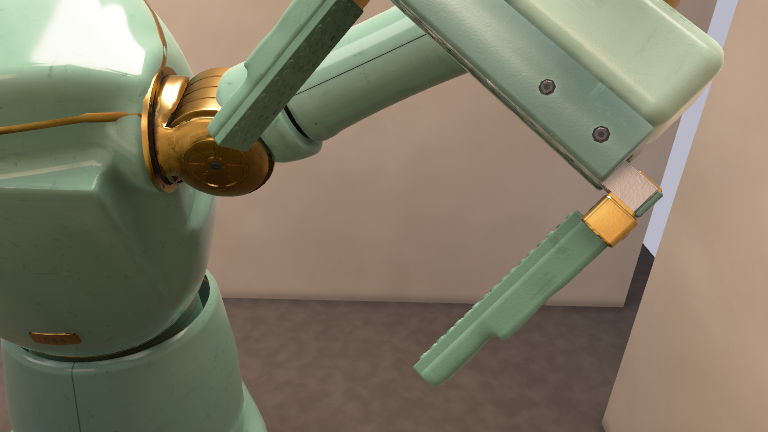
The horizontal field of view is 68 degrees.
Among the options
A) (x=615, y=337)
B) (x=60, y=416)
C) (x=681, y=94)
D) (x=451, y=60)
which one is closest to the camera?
(x=681, y=94)

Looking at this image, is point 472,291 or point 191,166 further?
point 472,291

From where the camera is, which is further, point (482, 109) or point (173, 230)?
point (482, 109)

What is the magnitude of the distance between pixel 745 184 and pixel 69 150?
0.959 metres

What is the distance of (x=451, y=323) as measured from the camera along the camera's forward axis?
1.739 meters

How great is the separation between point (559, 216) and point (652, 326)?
0.548 metres

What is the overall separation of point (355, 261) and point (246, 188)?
1197mm

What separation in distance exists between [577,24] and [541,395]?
58.03 inches

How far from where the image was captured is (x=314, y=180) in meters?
1.614

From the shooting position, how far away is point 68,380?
0.771 metres

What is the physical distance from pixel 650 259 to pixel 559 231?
2.175 meters

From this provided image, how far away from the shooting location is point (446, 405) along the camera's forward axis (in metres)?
1.448

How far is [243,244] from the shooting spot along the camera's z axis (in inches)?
67.14

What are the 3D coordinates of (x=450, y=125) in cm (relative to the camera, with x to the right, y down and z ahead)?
(18.0, -24.5, 154.9)

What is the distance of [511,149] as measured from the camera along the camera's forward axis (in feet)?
5.206

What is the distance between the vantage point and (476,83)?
149.6 centimetres

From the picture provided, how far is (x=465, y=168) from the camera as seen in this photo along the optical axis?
1610 mm

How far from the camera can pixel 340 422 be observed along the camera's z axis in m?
1.383

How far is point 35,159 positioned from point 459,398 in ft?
3.929

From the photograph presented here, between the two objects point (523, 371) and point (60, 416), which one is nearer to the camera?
point (60, 416)

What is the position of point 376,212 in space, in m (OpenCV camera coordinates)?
(-0.022, -0.010, 1.668)

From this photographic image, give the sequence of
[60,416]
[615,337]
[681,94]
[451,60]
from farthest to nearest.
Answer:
[615,337], [60,416], [451,60], [681,94]

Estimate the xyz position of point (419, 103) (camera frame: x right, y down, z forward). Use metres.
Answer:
(0.094, -0.298, 1.517)
